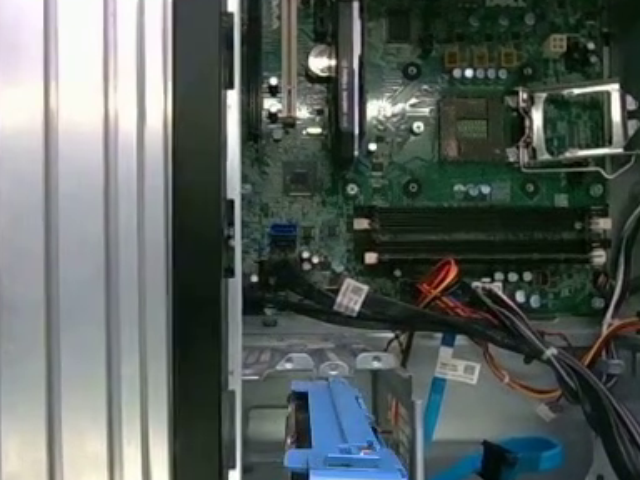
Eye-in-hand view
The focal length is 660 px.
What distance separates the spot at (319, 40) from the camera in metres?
0.423
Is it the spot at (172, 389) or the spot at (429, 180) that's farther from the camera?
spot at (429, 180)
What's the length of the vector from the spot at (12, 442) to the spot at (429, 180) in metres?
0.318
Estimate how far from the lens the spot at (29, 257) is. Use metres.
0.426
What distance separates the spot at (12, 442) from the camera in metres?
0.417
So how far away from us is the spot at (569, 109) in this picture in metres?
0.432
